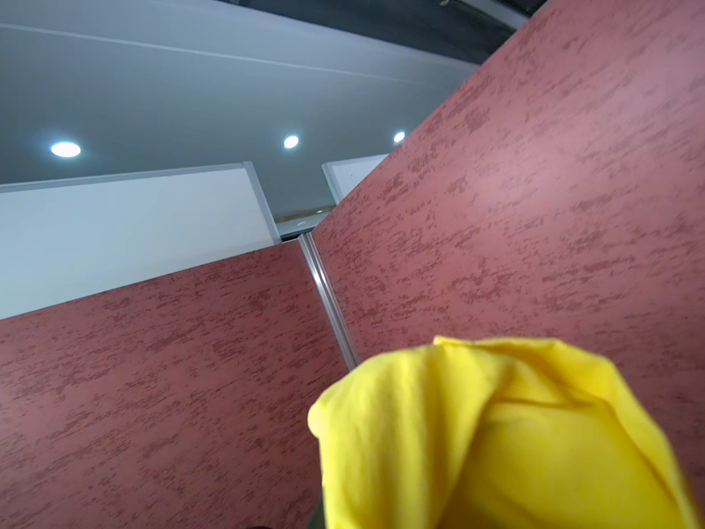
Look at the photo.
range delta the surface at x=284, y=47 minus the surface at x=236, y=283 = 106.6 cm
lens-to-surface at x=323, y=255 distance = 94.3 cm
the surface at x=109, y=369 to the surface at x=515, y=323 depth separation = 17.2 cm
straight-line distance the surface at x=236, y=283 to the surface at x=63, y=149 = 189.2 cm
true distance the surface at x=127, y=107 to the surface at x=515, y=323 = 235.5 cm
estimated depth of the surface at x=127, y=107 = 184.8 cm
